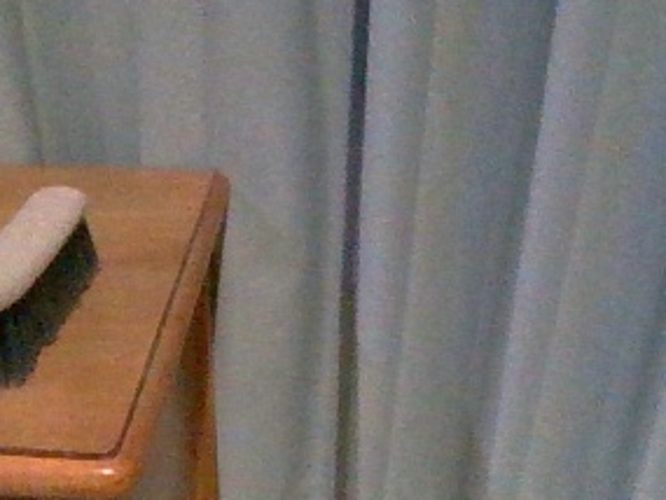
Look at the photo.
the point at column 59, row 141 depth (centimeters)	79.8
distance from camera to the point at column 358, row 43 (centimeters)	75.1
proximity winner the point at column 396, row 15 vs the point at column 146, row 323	point at column 146, row 323
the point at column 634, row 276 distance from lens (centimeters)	84.2
